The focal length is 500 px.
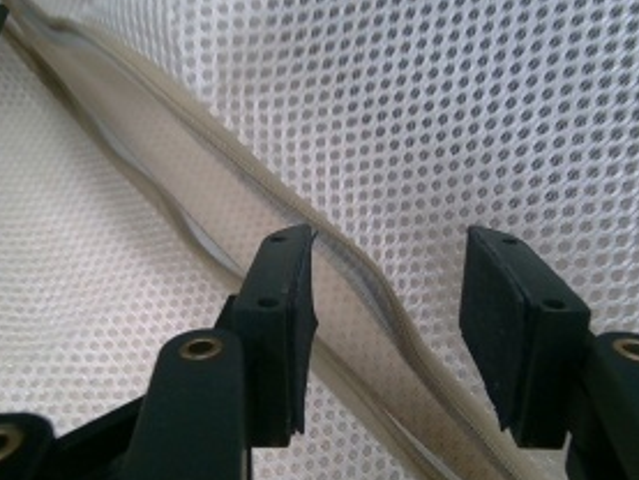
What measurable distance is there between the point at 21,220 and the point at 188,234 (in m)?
0.068

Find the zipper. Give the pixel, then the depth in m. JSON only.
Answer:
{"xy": [257, 174], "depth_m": 0.164}

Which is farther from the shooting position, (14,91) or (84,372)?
(14,91)

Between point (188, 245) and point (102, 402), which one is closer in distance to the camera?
point (102, 402)

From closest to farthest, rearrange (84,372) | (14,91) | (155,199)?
(84,372) → (155,199) → (14,91)

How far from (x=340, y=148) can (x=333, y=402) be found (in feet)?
0.242

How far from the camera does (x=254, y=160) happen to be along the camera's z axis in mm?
163

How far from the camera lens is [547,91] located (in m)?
0.130

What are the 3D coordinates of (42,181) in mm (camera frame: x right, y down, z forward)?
(-108, -23, 201)

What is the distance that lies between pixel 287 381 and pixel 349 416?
0.243 ft

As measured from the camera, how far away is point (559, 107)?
129 millimetres

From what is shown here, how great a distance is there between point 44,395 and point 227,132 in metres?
0.096

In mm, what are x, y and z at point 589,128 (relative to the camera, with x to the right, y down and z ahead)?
(74, -31, 133)

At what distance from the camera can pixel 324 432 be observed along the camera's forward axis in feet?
0.458

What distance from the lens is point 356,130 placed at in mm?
152

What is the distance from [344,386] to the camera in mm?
140

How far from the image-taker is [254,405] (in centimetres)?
7.2

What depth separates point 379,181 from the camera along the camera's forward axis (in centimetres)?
14.3
